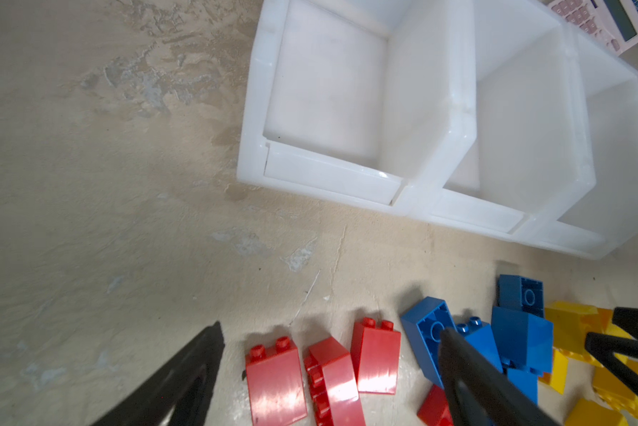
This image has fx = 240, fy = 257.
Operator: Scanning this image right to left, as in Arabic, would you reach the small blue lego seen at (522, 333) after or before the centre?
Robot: before
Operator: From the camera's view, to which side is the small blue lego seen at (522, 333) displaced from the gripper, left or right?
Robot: right
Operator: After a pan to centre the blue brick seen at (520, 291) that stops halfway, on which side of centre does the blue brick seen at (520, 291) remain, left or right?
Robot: right
